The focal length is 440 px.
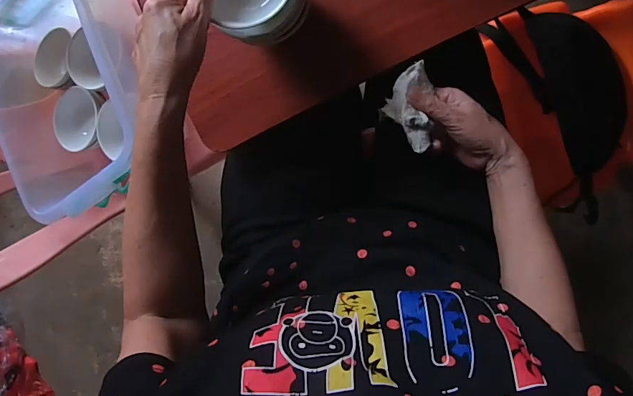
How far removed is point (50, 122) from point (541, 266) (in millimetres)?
694

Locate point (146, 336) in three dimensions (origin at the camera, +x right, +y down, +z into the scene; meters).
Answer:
(-0.142, 0.117, 0.337)

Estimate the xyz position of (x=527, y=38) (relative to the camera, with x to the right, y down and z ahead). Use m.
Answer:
(0.355, -0.262, 0.645)

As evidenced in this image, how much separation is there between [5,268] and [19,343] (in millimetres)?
1118

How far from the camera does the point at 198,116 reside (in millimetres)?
508

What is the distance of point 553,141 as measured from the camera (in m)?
0.672

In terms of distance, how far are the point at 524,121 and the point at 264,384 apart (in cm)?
62.7

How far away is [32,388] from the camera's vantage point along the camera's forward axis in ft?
4.046

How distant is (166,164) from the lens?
1.148 ft

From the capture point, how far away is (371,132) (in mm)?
486

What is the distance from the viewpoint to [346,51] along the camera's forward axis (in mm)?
470

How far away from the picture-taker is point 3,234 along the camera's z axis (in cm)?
120.3

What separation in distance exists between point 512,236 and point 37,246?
61.4 centimetres

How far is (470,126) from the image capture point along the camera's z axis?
0.430 meters

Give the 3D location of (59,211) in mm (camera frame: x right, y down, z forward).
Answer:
(-337, 22, 509)

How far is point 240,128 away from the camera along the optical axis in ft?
1.656

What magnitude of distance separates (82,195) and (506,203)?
49.9 cm
